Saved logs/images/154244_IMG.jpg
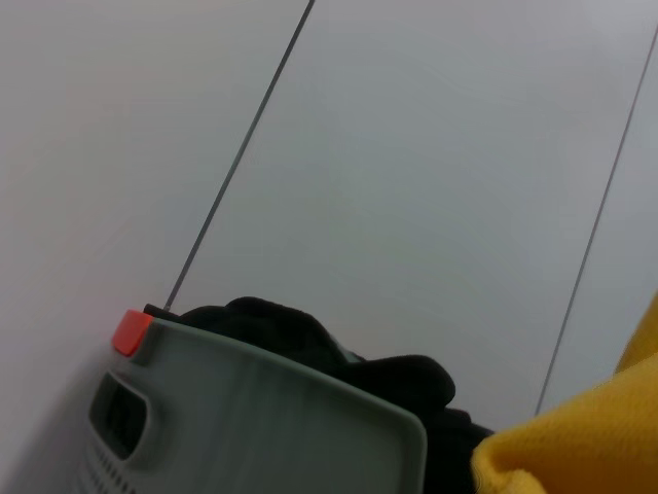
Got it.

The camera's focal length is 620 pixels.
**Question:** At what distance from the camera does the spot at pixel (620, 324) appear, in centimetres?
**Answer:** 69.1cm or so.

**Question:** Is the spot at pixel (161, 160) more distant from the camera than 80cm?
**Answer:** no

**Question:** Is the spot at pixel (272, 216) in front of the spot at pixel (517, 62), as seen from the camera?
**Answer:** yes

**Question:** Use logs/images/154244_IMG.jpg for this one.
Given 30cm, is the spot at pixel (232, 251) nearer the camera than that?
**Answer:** no

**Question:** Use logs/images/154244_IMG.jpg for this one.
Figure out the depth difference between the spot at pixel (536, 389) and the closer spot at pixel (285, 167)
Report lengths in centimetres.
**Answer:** My estimate is 12.0cm.

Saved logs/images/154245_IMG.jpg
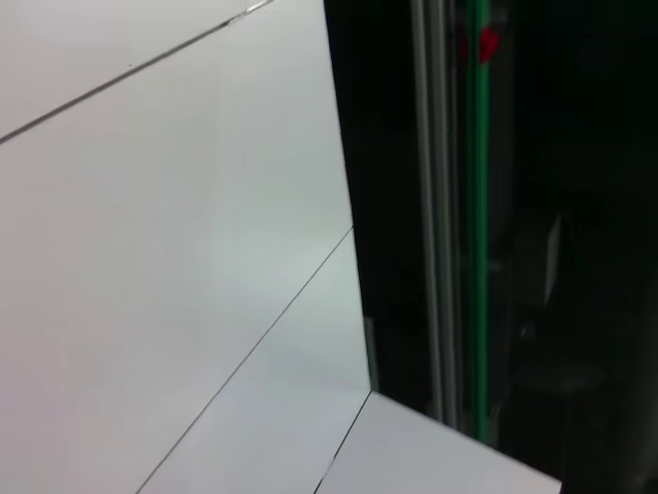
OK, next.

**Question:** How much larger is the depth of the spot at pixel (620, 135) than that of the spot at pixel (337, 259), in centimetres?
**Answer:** About 122.2cm further away.

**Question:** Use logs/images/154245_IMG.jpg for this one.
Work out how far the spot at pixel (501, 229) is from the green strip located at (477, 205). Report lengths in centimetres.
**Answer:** It comes to 27.4cm.

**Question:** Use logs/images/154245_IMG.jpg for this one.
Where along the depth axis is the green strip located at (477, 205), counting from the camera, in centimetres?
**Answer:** 229.9cm.

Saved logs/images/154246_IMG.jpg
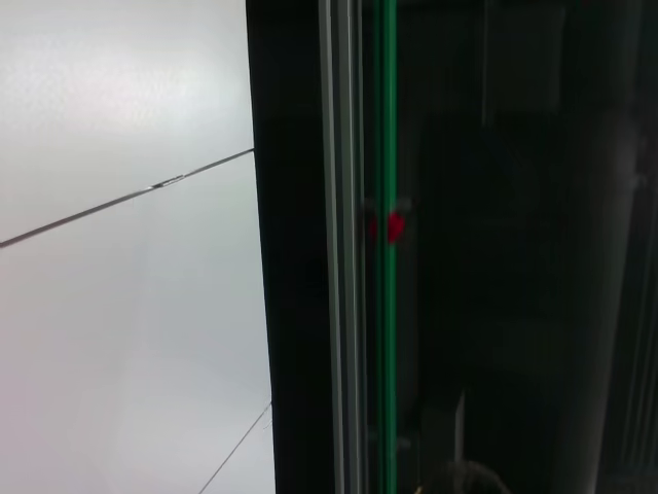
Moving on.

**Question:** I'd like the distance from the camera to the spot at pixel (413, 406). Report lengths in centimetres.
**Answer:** About 250.9cm.

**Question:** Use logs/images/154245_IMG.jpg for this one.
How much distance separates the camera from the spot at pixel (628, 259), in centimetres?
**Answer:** About 246.5cm.

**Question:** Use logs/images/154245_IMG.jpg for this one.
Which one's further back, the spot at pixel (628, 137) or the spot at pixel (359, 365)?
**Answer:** The spot at pixel (628, 137) is more distant.

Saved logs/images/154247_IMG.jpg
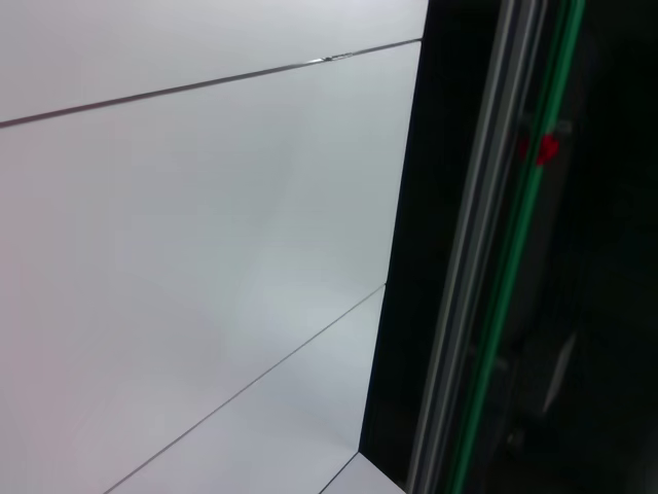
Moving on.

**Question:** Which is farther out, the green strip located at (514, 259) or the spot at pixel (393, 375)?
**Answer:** The spot at pixel (393, 375) is further.

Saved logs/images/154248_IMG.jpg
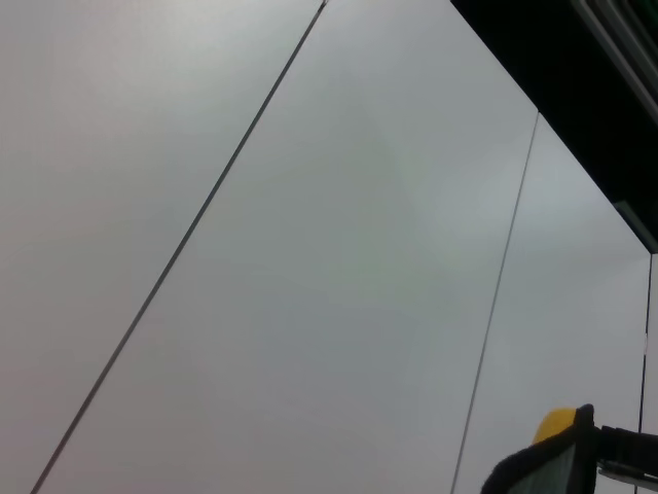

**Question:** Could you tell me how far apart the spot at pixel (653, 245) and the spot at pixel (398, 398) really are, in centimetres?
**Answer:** 261.3cm or so.

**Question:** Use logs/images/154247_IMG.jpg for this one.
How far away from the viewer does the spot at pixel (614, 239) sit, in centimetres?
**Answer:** Its depth is about 227.0cm.

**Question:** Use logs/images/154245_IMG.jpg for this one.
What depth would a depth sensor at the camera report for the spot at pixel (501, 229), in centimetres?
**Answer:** The camera is 251.3cm from the spot at pixel (501, 229).

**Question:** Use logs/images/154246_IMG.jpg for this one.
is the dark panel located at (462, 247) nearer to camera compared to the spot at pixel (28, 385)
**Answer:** no

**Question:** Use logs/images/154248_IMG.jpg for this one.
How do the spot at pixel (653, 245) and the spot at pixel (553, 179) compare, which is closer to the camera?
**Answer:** The closer one is the spot at pixel (553, 179).

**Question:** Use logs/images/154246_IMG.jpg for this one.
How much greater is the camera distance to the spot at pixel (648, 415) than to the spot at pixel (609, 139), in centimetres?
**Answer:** Approximately 34.4cm.

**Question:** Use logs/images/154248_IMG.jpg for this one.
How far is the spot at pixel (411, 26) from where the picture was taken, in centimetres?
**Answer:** The depth is 84.0cm.

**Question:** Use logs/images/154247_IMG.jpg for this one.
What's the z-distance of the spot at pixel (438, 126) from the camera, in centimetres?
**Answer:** Approximately 229.2cm.

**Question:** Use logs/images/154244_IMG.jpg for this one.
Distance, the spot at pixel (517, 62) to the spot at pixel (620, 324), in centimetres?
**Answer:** Approximately 30.6cm.

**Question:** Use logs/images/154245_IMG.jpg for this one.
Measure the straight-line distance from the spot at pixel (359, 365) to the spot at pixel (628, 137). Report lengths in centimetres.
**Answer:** Straight line: 158.9cm.

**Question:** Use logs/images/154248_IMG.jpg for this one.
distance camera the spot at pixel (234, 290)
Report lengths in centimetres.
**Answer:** Around 56.3cm.

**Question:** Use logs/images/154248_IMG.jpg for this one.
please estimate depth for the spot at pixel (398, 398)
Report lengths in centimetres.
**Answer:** That's 65.7cm.

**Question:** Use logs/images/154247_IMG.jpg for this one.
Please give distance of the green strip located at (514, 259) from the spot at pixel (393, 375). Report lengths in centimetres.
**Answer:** Roughly 84.6cm.

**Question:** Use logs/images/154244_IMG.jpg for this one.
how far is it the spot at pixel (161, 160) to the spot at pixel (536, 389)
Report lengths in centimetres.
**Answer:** About 42.6cm apart.

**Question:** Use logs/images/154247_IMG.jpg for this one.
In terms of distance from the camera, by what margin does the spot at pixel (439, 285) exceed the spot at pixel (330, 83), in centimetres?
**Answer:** About 173.5cm.

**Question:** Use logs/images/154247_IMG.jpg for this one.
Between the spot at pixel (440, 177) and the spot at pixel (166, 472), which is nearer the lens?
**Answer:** Pretty sure it's the spot at pixel (166, 472).

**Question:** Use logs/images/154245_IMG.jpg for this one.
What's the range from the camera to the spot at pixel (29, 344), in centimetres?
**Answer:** That's 52.2cm.

